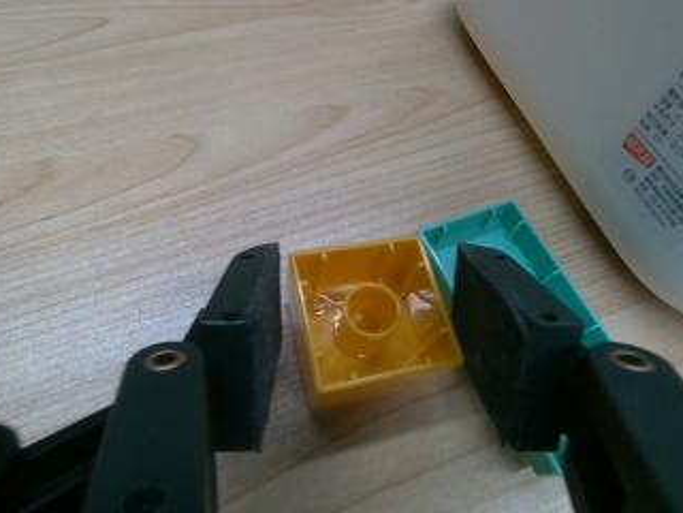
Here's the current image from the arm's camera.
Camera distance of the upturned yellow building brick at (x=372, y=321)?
9.3 centimetres

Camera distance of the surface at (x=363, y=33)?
17.8 centimetres

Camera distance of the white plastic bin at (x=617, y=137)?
12.0 centimetres

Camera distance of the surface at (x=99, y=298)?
11.5 centimetres

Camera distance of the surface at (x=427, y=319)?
9.0 centimetres

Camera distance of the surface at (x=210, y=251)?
12.6 centimetres

